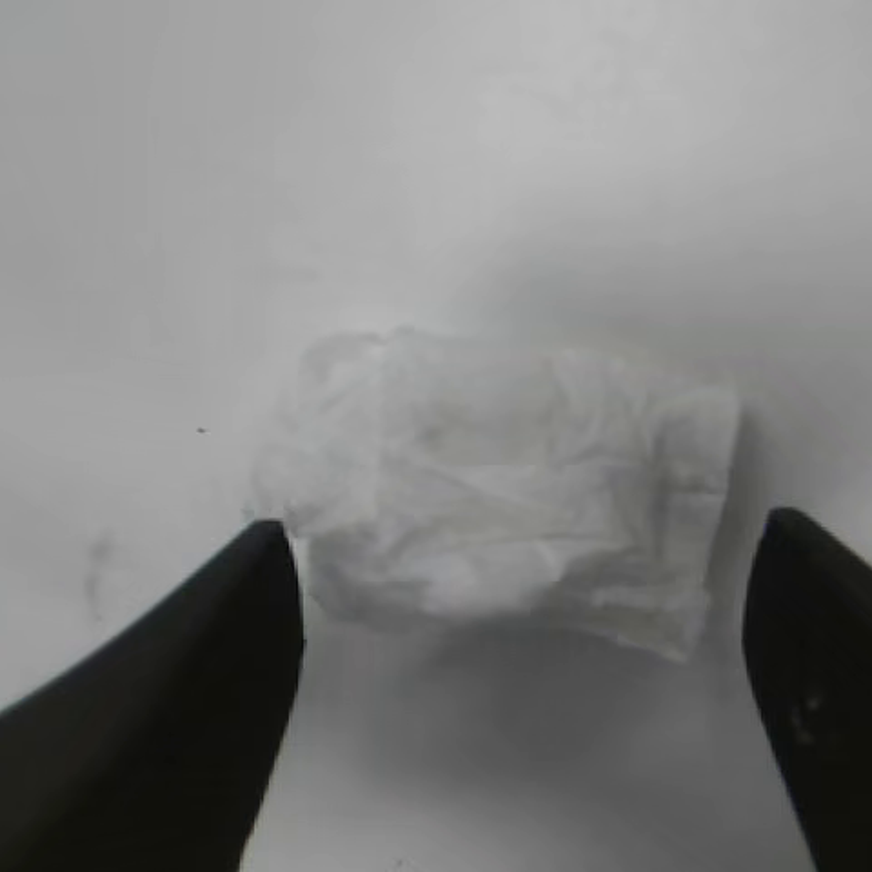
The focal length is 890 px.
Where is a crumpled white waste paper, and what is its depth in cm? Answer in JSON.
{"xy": [505, 480], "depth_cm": 13.1}
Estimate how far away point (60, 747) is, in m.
0.071
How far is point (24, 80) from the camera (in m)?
0.148
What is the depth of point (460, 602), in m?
0.128
